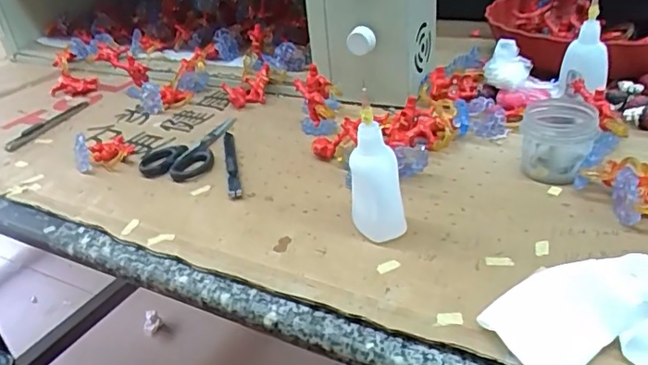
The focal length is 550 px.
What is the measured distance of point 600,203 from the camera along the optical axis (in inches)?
15.52

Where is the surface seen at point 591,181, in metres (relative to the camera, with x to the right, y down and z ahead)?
(0.192, -0.001, 0.399)

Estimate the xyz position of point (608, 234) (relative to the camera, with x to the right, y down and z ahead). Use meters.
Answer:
(0.185, 0.034, 0.360)

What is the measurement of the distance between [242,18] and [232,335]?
0.781 m

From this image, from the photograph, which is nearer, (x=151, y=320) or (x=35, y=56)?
(x=35, y=56)

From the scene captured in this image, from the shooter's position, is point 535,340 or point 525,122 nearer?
point 535,340

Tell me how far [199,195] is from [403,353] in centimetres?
23.1

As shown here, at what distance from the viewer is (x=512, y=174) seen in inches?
17.32

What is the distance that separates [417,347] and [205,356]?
1113 mm

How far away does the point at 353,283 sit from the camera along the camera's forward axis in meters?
0.338

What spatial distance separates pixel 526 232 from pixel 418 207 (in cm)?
7.8

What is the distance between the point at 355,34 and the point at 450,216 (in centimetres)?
23.0

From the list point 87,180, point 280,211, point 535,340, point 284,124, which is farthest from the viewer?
point 284,124

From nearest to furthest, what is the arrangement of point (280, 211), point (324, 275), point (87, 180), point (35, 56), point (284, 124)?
point (324, 275)
point (280, 211)
point (87, 180)
point (284, 124)
point (35, 56)

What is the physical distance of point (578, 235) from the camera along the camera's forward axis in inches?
14.19

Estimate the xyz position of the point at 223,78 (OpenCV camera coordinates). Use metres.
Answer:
(-0.126, -0.130, 0.690)

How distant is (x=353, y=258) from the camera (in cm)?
36.1

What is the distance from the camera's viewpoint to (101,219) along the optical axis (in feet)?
1.455

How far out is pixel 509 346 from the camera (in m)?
0.282

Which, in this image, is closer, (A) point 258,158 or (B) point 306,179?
(B) point 306,179

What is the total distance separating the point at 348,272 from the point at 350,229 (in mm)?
45

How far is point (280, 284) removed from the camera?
345mm

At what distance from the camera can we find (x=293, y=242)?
1.251ft
